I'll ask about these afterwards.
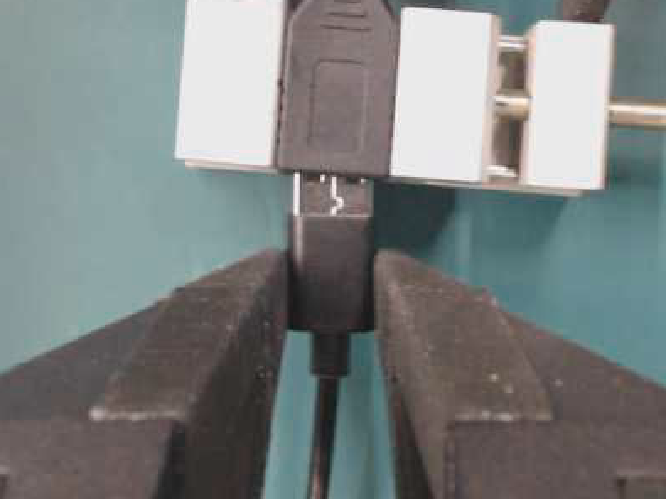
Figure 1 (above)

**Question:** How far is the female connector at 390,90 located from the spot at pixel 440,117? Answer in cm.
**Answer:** 0.8 centimetres

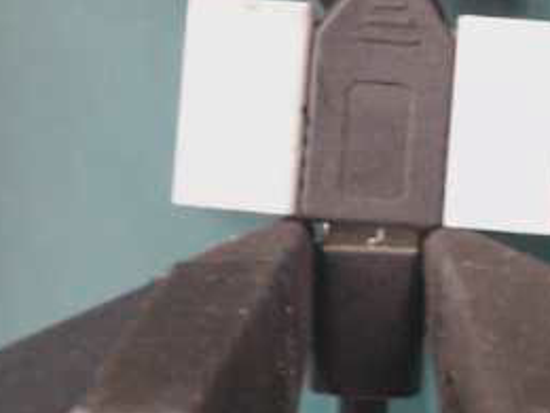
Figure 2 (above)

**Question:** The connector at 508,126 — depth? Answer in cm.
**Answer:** 15.1 centimetres

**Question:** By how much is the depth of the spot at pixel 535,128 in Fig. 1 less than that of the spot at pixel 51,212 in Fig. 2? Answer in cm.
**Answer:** 2.5 centimetres

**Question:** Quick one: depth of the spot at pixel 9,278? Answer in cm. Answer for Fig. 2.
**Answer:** 18.0 centimetres

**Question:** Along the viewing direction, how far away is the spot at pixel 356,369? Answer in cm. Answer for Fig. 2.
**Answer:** 16.8 centimetres

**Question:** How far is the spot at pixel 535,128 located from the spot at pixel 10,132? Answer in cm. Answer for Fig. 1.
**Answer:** 8.4 centimetres

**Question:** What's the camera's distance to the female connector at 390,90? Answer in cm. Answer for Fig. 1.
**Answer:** 15.3 centimetres

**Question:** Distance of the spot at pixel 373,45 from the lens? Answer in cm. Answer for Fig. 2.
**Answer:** 16.5 centimetres

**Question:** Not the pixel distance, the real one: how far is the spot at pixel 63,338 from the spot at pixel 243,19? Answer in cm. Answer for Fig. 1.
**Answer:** 6.0 centimetres

